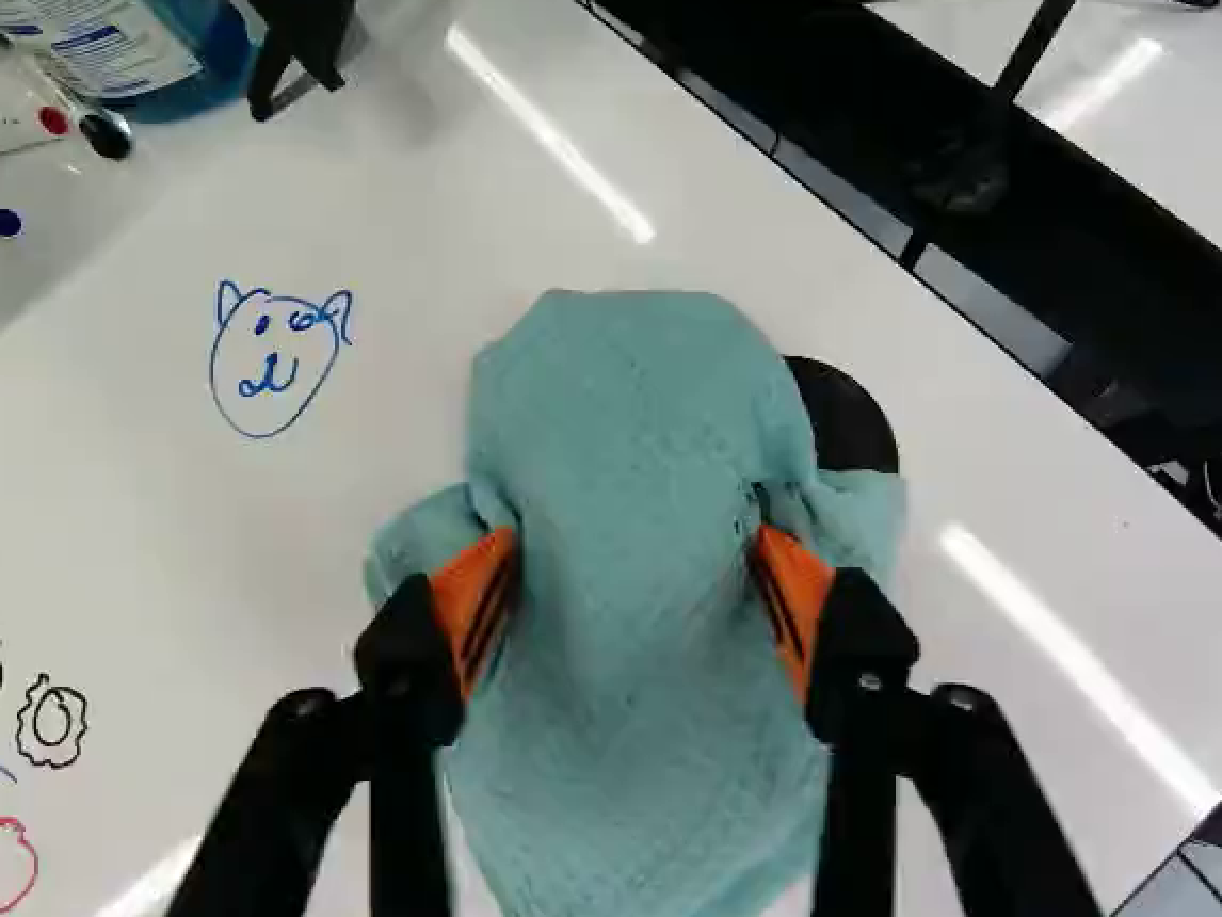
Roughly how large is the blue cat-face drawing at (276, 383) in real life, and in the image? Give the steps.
Real size ≈ 7.5 cm
Edges: (273, 435), (284, 294)
Size in pixels = √((284 − 273)² + (435 − 294)²) = 141 px
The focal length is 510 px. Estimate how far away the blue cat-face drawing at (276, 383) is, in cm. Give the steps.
Depth = focal length × real size ÷ size in pixels = 510 × 7.5 ÷ 141 = 27.1 cm
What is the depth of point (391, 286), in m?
0.254
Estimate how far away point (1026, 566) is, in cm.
19.0
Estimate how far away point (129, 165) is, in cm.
29.8
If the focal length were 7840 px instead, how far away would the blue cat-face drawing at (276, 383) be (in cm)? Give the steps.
Depth = focal length × real size ÷ size in pixels = 7840 × 7.5 ÷ 141 = 417.0 cm
